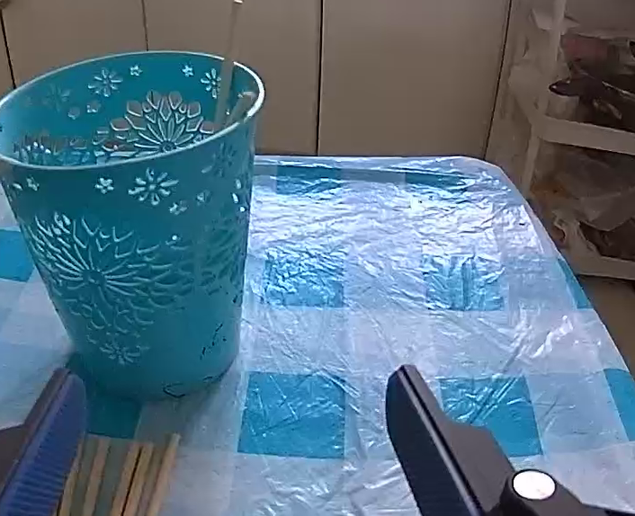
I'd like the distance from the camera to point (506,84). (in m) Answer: About 1.01 metres.
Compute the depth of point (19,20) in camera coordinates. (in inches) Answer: About 40 inches.
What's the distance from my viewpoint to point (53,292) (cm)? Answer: About 24 centimetres.
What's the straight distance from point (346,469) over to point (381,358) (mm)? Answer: About 79 millimetres.
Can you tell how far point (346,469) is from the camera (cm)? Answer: About 26 centimetres.
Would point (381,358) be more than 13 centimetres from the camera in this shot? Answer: Yes.
